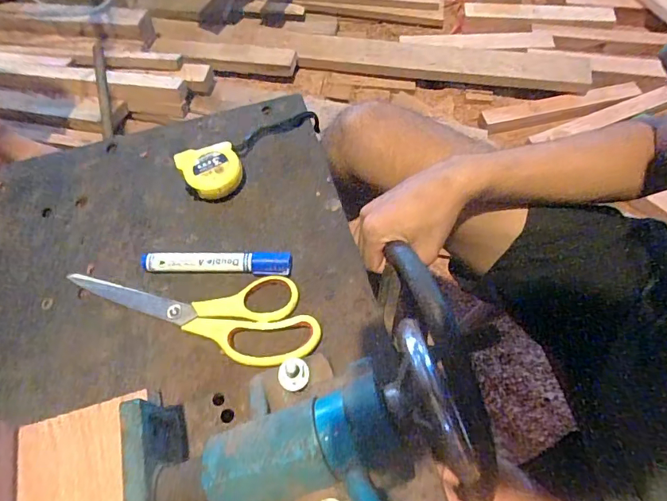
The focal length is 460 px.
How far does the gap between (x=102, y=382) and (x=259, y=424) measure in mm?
188

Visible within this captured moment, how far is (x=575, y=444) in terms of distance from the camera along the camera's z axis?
47.9 cm

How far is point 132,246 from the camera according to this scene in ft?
1.47

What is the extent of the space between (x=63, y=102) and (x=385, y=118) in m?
1.08

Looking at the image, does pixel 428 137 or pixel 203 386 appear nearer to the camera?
pixel 203 386

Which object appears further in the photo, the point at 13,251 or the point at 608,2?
the point at 608,2

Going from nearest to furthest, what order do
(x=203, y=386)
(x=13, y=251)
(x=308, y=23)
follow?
1. (x=203, y=386)
2. (x=13, y=251)
3. (x=308, y=23)

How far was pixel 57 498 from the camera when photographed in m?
0.34

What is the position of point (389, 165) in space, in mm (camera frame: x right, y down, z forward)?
(59, -91, 475)

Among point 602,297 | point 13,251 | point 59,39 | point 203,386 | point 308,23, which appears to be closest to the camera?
point 203,386

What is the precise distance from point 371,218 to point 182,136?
233 mm

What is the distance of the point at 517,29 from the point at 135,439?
144.6 centimetres

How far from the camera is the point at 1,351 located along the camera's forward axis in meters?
0.41

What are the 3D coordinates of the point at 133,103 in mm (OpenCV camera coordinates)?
(-525, -389, 1171)

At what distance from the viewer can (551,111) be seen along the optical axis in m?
1.22

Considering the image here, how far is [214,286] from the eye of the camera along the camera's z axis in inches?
16.68

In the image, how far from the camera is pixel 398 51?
127.1 cm

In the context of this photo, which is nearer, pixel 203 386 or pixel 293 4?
pixel 203 386

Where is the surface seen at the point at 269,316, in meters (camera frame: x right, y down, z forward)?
(-0.056, 0.056, 0.404)

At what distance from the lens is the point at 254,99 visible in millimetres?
1322

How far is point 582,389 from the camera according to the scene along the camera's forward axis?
19.53 inches

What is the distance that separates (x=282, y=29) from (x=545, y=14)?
80.7cm

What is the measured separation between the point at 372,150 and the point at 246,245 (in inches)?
6.62
